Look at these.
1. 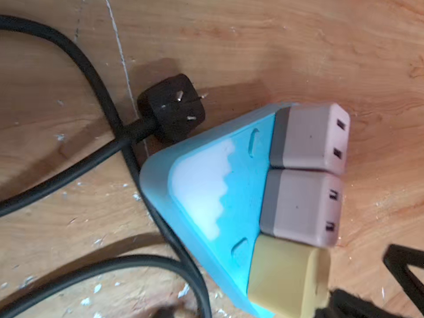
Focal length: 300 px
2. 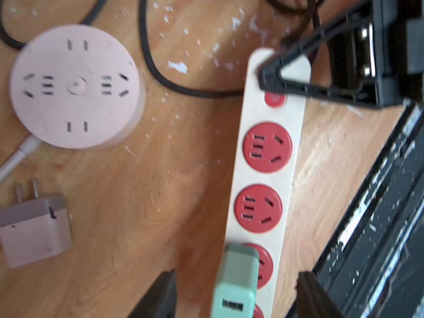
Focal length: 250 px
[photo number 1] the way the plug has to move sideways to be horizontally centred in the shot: left.
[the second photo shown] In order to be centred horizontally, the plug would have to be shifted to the right.
